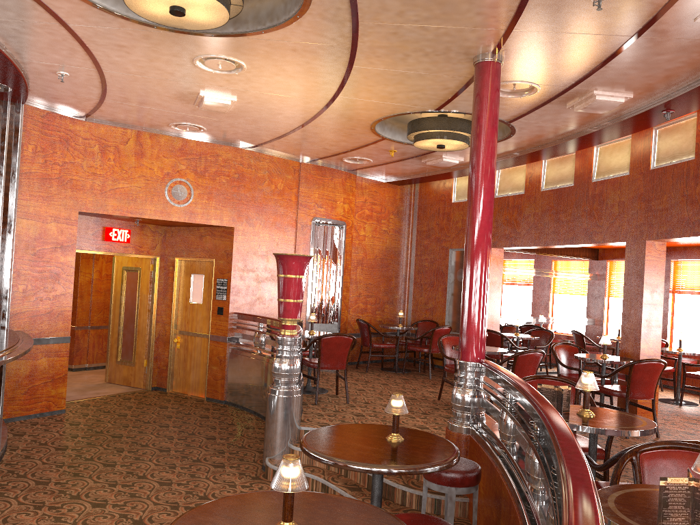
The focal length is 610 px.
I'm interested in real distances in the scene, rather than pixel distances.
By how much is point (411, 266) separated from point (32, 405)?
255 inches

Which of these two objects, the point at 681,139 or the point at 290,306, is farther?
the point at 681,139

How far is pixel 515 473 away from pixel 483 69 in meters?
2.95

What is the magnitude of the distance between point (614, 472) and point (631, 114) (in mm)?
4418

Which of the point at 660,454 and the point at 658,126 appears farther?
the point at 658,126

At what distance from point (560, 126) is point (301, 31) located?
339 centimetres

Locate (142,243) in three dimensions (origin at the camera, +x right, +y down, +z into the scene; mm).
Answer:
(-2998, -403, 8758)

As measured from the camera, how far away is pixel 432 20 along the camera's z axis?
411 centimetres

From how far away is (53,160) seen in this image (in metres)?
7.08

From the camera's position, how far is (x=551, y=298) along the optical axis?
10414 millimetres

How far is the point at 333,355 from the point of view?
685 cm

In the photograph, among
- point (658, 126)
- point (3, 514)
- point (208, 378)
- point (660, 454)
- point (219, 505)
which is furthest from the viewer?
point (208, 378)

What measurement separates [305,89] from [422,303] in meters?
5.80

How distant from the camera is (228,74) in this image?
545cm

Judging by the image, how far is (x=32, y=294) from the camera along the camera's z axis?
693 centimetres

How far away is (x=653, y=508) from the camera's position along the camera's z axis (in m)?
2.00

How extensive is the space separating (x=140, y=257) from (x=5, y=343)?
3.34 meters

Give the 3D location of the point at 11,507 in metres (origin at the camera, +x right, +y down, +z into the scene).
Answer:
(-2.49, 1.74, 4.45)

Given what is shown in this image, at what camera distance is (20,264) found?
22.3 feet

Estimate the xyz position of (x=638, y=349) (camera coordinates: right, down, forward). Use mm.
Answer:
(3214, 876, 6745)

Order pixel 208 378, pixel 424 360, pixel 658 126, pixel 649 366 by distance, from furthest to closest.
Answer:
pixel 424 360 > pixel 208 378 > pixel 658 126 > pixel 649 366

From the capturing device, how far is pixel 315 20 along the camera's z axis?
4.23 metres

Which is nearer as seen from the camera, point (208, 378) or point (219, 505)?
point (219, 505)
